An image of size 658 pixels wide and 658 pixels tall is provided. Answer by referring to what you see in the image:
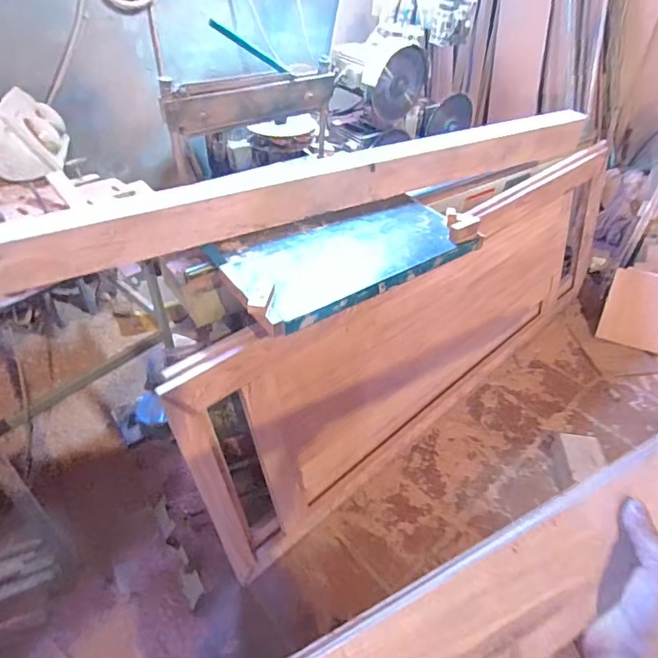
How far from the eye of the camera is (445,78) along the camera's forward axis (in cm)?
241.0

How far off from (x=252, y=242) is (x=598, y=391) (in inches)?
64.96

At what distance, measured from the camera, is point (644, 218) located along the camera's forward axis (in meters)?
2.286

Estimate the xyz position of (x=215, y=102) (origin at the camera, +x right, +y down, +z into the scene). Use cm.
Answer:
(-29.8, -59.4, 120.6)

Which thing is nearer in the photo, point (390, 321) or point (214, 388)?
point (214, 388)

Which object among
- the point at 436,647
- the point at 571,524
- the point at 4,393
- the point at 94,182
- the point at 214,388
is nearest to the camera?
the point at 436,647

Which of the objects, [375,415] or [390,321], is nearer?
[390,321]

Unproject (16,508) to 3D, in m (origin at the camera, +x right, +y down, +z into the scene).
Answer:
(-0.902, 0.518, 1.332)

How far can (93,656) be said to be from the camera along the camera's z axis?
4.029ft

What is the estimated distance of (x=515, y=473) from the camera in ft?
5.585

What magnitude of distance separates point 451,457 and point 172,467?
40.37 inches

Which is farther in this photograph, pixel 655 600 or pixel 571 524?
pixel 571 524

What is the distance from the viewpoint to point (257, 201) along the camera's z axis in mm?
1176

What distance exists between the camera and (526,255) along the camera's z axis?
6.330 ft

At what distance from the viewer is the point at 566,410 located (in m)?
1.930

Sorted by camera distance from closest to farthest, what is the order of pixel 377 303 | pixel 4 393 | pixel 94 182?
pixel 377 303 → pixel 94 182 → pixel 4 393

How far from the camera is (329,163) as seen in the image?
142.2 centimetres

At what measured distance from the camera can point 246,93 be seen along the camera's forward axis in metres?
1.259

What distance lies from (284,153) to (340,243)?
0.620 meters

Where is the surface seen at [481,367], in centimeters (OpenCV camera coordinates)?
(66.6, 16.8, 200.7)

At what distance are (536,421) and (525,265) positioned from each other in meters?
0.649

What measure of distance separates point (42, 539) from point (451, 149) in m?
1.692

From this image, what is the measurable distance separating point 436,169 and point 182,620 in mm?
1499
